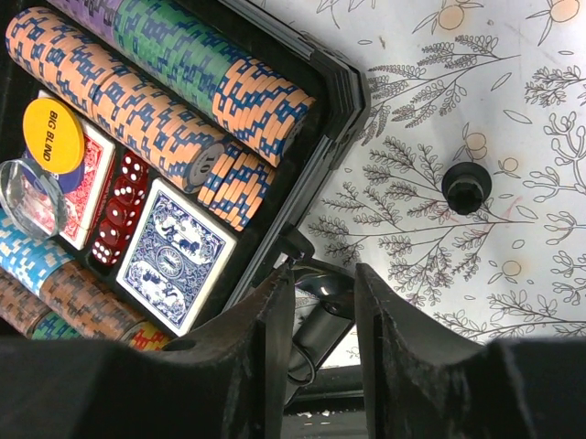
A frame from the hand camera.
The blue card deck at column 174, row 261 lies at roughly 0.258 meters from the camera.
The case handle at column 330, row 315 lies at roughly 0.229 meters from the camera.
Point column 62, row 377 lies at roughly 0.034 meters from the camera.
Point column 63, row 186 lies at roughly 0.277 meters from the camera.
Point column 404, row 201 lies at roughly 0.214 meters from the camera.
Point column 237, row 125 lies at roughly 0.193 meters from the camera.
